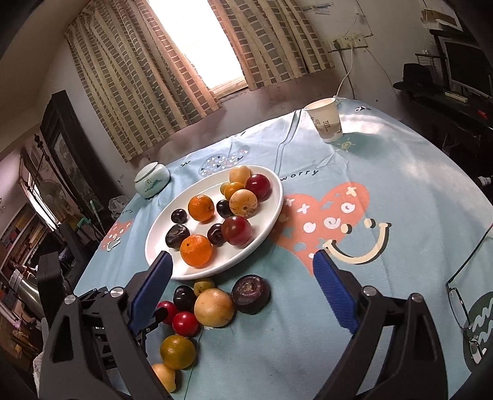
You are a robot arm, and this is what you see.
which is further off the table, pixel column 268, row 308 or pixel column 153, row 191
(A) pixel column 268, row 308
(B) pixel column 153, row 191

(B) pixel column 153, row 191

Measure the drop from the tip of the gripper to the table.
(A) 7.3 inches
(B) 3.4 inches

(B) 3.4 inches

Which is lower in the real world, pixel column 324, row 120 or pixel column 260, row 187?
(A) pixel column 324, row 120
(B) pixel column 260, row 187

(B) pixel column 260, row 187

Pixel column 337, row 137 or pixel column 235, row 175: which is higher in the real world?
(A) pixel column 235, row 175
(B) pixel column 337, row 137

(A) pixel column 235, row 175

